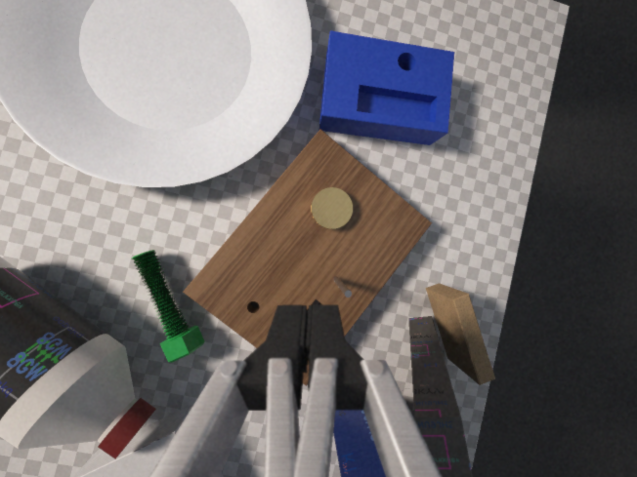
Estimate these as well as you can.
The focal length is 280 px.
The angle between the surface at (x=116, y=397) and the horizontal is 69°.
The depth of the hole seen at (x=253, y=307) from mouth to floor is 16 mm.
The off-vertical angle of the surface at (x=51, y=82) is 64°.
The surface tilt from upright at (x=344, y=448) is 0°.
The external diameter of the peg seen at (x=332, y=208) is 31 mm.
